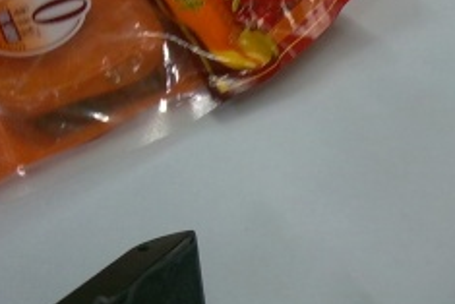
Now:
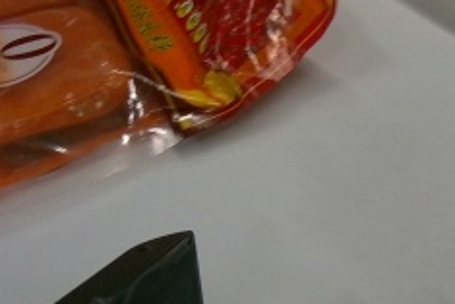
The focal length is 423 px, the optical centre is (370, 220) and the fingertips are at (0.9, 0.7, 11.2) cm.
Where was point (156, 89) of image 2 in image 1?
[190, 51]
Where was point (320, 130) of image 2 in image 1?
[359, 91]
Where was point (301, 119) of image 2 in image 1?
[339, 79]
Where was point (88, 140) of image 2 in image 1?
[127, 106]
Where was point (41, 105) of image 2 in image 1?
[78, 71]
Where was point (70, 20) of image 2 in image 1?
out of view
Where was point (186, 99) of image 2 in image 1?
[222, 61]
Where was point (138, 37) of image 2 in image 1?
out of view
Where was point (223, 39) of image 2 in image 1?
out of view
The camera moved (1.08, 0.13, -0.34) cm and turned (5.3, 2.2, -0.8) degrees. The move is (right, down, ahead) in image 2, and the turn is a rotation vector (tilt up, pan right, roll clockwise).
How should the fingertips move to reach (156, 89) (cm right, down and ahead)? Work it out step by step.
In image 1: (190, 51)
Lens distortion: small
Corrected for the turn = (190, 51) rotated by (-5.3, -2.2, 0.8) degrees = (179, 90)
Shift in x = 179 - 156 = 23 px
Pixels from centre = 179 - 370 = -191 px
Depth = (focal length * move right - pixels from centre * move ahead) / shift = (423 * 1.08 - (-191) * (-0.34)) / 23 = (456.84 - 64.94) / 23 = 391.9 / 23 = 17.0 cm
Right of the camera = (x - centre x) * depth / focal length = (156 - 370) * 17.0 / 423 = -8.6 cm
Down from the camera = (y - centre y) * depth / focal length = (89 - 220) * 17.0 / 423 = -5.3 cm
From the fingertips = (right, down, depth) - fingertips = (-8.6, -5.3, 17.0) - (0.9, 0.7, 11.2) = (-9.5, -6.0, 5.8) cm
Between the fingers? no
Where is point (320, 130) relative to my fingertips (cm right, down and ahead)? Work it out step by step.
In image 1: (359, 91)
Lens distortion: small
Corrected for the turn = (359, 91) rotated by (-5.3, -2.2, 0.8) degrees = (345, 132)
Shift in x = 345 - 320 = 25 px
Pixels from centre = 345 - 370 = -25 px
Depth = (focal length * move right - pixels from centre * move ahead) / shift = (423 * 1.08 - (-25) * (-0.34)) / 25 = (456.84 - 8.5) / 25 = 448.34 / 25 = 17.9 cm
Right of the camera = (x - centre x) * depth / focal length = (320 - 370) * 17.9 / 423 = -2.1 cm
Down from the camera = (y - centre y) * depth / focal length = (130 - 220) * 17.9 / 423 = -3.8 cm
From the fingertips = (right, down, depth) - fingertips = (-2.1, -3.8, 17.9) - (0.9, 0.7, 11.2) = (-3.0, -4.5, 6.7) cm
Between the fingers? no
